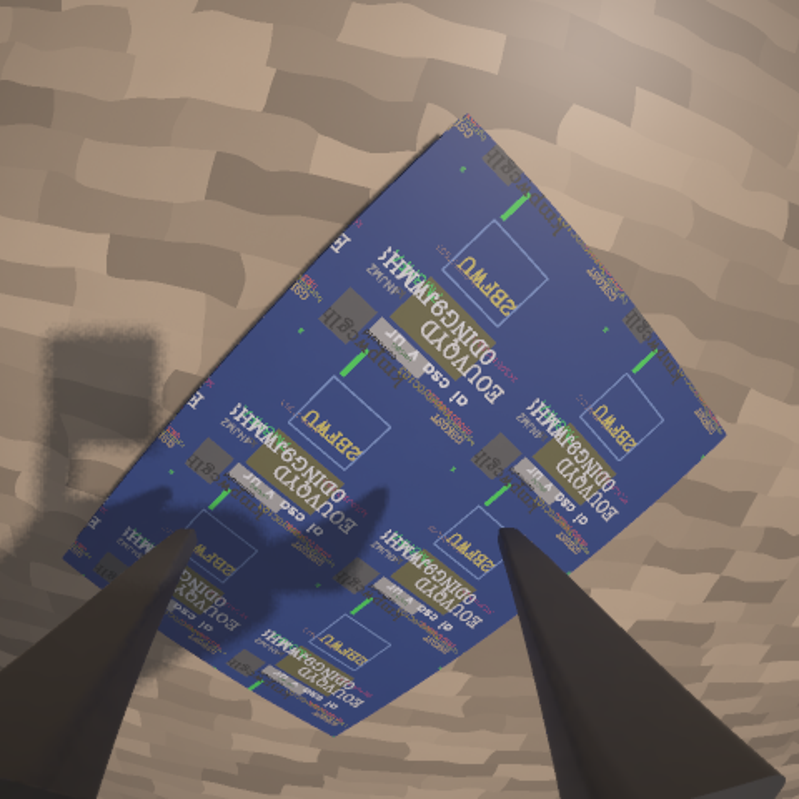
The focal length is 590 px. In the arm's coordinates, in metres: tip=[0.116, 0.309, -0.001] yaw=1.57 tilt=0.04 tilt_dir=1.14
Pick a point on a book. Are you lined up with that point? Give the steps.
Book: at (405, 443)
Going straight down, the gripper lands at: (349, 429)
Offset right in the picture ≈ 0.016 m
Offset up in the picture ≈ -0.005 m
Picture right, in the arm's axes = (cos(yaw), sin(yaw)) = (cos(1.57), sin(1.57)) = (0.001, 1.000)
Picture up, in the arm's axes = (-sin(yaw), cos(yaw)) = (-1.000, 0.001)
Move = offset right * picture right + offset up * picture up = 0.016 * (0.001, 1.000) + (-0.005) * (-1.000, 0.001) = (0.005, 0.016) m
New position = tip + move = (0.116, 0.309) + (0.005, 0.016) = (0.121, 0.325) m
Length of the move = sqrt(0.005^2 + 0.016^2) = 0.017 m
Lined up (within 0.02 m)? 0.017 < 0.02, so yes
